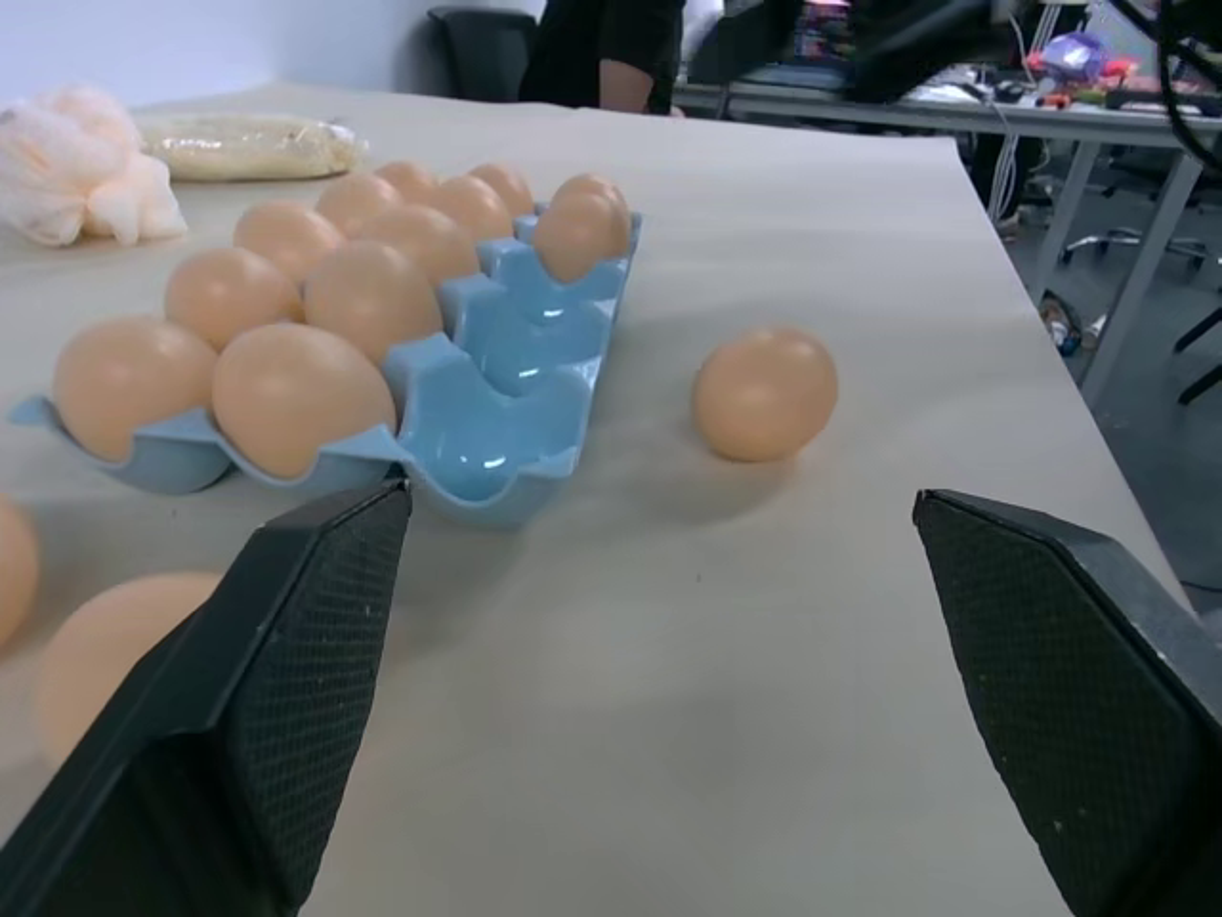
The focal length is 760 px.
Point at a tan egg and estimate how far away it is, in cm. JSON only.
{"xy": [128, 373], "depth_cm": 17.8}
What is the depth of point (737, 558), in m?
0.193
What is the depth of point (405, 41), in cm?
111.3
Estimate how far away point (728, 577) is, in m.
0.187
